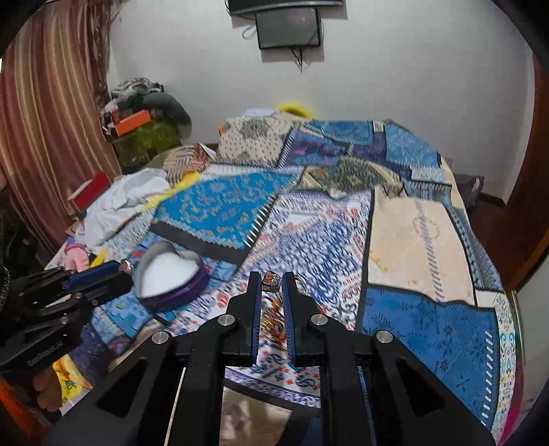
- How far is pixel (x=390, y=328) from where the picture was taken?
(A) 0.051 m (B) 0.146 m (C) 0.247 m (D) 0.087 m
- B
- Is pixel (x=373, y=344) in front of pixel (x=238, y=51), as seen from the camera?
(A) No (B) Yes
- B
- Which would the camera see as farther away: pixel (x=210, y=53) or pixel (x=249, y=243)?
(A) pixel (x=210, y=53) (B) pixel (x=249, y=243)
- A
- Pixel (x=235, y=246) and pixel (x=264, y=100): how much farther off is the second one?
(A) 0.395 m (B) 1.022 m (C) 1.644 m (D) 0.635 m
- B
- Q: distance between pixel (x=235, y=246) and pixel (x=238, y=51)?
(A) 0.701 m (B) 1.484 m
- B
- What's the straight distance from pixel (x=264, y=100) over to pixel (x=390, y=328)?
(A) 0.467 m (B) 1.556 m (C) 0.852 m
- B
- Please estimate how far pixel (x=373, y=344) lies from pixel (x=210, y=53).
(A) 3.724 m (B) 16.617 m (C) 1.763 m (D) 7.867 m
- C
